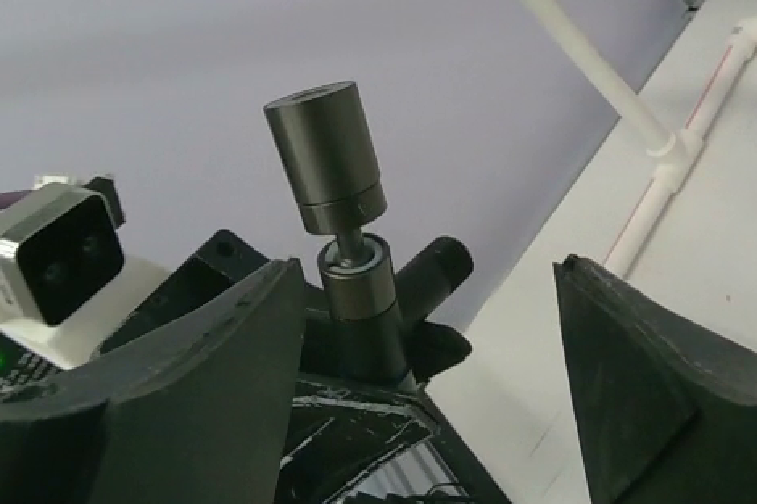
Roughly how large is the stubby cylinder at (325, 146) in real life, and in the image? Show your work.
Real size ≈ 4.2 cm
Opposite edges: (307, 90), (353, 229)
Size in the image = sqrt((353 - 307)^2 + (229 - 90)^2) = 146 px
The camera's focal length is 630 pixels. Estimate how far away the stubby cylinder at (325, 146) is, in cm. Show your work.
Distance = focal length * real size / size in the image = 630 * 4.2 / 146 = 18.1 cm
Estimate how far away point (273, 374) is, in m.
0.120
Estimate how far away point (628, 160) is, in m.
0.763
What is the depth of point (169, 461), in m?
0.075
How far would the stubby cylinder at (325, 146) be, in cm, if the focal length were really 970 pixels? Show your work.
Distance = focal length * real size / size in the image = 970 * 4.2 / 146 = 27.9 cm
